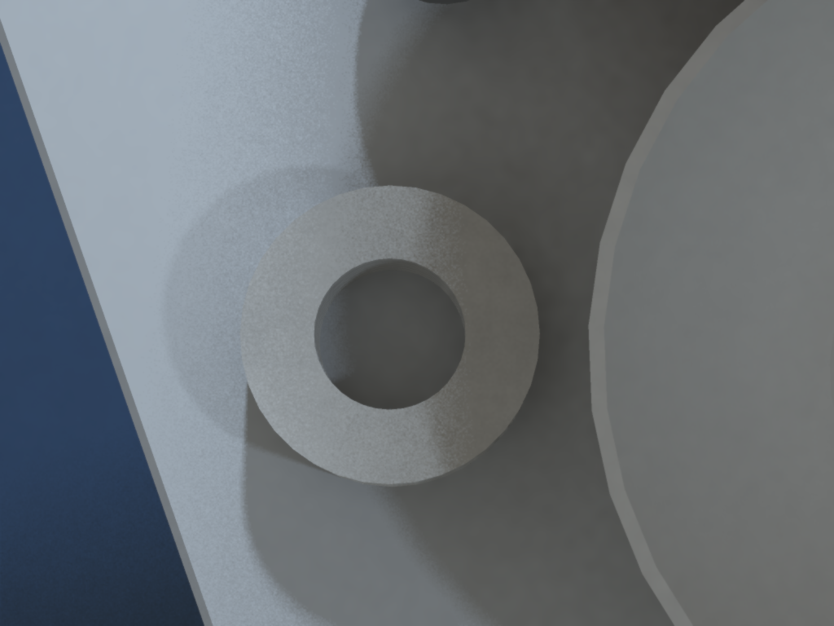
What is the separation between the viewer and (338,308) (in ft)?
1.559

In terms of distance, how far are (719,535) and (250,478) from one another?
10.3cm

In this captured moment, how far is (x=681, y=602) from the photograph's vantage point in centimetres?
41.4

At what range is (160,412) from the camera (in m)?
0.473

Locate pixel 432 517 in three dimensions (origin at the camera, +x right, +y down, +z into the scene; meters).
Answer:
(0.003, 0.044, 0.470)

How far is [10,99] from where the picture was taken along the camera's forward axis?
1416 mm

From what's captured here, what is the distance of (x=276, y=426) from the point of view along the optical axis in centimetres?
45.3

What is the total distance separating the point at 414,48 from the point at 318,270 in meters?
0.059

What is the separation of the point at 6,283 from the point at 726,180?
1007 mm

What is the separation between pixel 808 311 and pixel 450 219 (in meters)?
0.081

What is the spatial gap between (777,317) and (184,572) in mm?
956

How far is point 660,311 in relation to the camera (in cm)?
44.3

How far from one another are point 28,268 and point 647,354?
3.315 feet

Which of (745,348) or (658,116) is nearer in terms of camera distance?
(658,116)

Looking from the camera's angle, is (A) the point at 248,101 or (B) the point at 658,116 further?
(A) the point at 248,101

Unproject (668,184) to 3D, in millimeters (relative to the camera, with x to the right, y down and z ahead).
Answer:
(51, -26, 437)

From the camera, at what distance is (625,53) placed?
0.480 metres

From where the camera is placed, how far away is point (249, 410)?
473mm

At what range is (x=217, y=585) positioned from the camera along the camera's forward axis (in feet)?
1.539

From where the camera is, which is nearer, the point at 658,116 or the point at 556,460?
the point at 658,116

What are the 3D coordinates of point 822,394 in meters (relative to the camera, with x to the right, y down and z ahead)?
(0.088, 0.018, 0.466)
